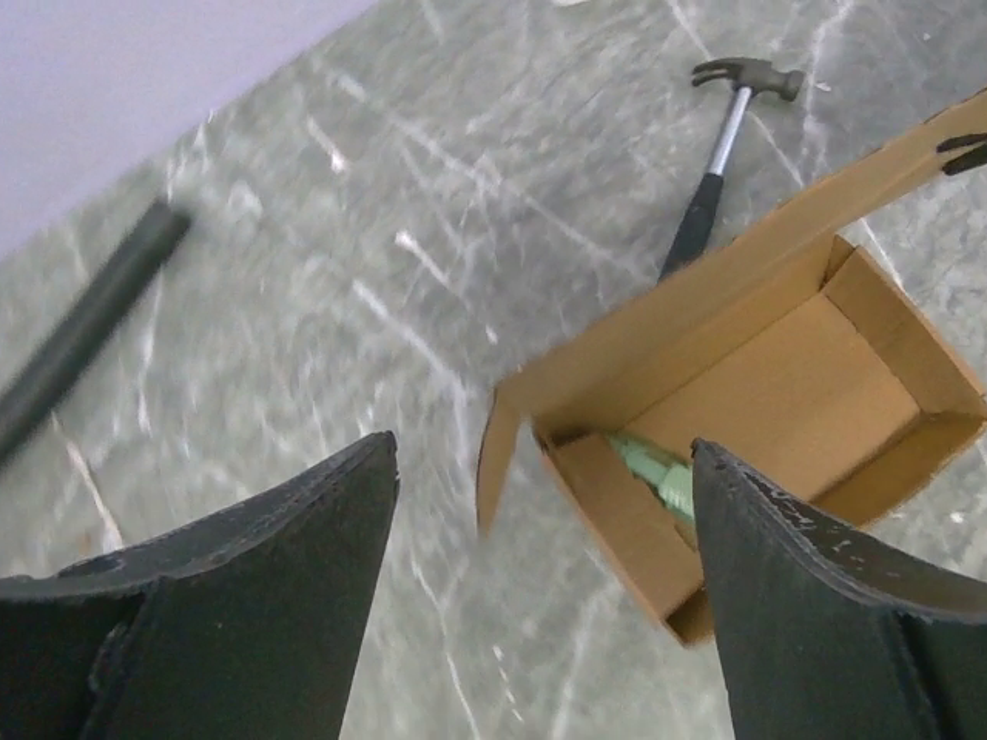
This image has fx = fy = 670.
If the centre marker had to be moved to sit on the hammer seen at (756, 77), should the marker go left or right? Right
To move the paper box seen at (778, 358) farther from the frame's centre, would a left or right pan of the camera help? Left
